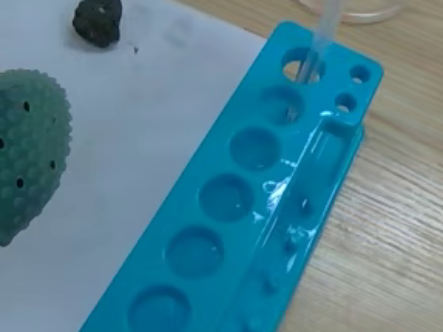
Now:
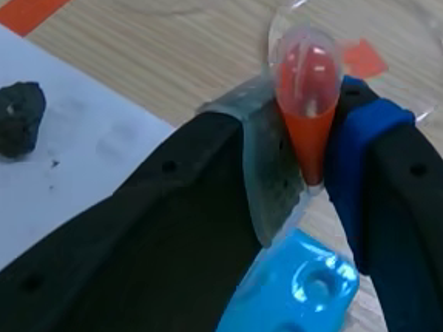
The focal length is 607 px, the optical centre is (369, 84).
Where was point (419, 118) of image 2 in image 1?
[397, 6]
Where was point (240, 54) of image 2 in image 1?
out of view
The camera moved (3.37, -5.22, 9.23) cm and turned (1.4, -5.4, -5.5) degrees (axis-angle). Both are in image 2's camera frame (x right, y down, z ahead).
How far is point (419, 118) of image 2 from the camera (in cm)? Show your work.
Match in image 1: (397, 6)
Lens distortion: small
Without the rotation = (397, 6) rotated by (-1.4, 5.4, 5.5) degrees = (461, 26)
Parallax in y = 26 - 118 = -92 px
Pixels from centre = 26 - 84 = -58 px
Depth = (focal length * move down - pixels from centre * move ahead) / parallax = (607 * (-5.22) - (-58) * 9.23) / (-92) = (-3168.54 - (-535.34)) / (-92) = -2633.2 / (-92) = 28.6 cm
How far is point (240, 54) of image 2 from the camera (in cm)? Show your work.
Match in image 1: out of view, so can't triangulate
Estimated depth: about 28.7 cm
